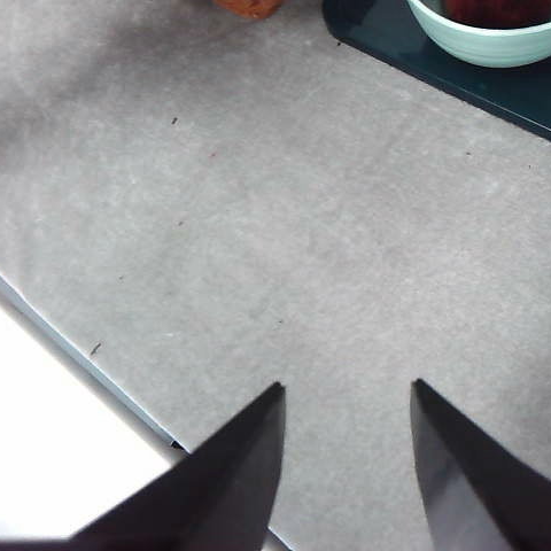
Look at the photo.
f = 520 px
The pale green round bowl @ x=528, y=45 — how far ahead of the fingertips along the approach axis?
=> approx. 17.0 centimetres
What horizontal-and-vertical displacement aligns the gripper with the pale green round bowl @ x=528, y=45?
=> right: 8.8 centimetres, up: 8.4 centimetres
